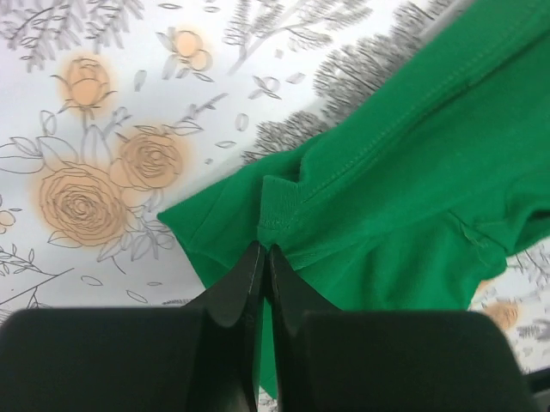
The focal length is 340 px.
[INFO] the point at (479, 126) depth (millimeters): 141
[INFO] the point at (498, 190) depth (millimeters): 166
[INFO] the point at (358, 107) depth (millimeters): 137
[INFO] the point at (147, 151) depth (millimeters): 150
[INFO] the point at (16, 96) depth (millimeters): 137
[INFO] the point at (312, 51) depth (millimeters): 137
